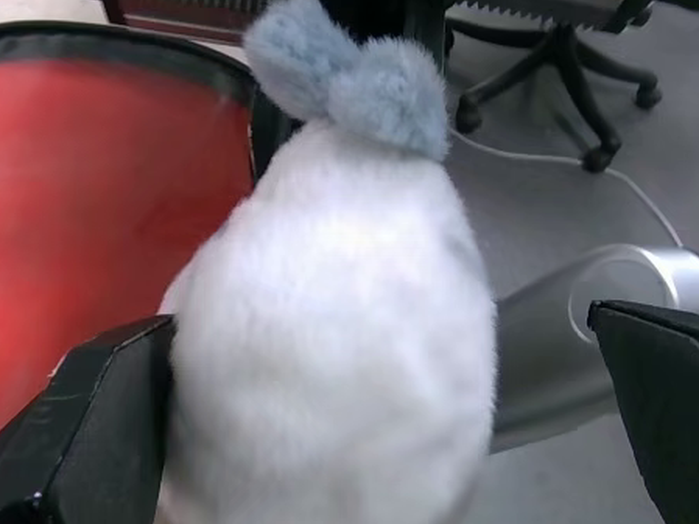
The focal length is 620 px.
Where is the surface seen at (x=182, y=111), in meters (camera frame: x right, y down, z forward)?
(-0.051, -0.046, 0.185)

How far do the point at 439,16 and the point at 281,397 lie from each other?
0.084 meters

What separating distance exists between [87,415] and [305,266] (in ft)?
0.102

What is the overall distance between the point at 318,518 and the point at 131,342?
0.109ft

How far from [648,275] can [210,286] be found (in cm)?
32.4

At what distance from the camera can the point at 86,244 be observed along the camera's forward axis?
0.152 meters

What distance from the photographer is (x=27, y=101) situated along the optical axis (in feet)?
0.579

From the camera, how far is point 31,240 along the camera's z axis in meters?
0.149

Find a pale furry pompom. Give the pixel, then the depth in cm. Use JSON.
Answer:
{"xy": [338, 367], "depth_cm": 7.6}

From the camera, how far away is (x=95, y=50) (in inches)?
7.60

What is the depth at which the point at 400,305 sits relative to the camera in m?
0.078

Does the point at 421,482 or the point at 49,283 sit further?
the point at 49,283

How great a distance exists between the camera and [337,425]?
0.251 feet

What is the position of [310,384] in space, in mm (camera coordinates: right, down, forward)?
(-5, 15, 77)

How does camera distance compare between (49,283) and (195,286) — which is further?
(49,283)

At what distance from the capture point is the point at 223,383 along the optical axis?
0.264 feet

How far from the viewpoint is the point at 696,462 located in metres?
0.078
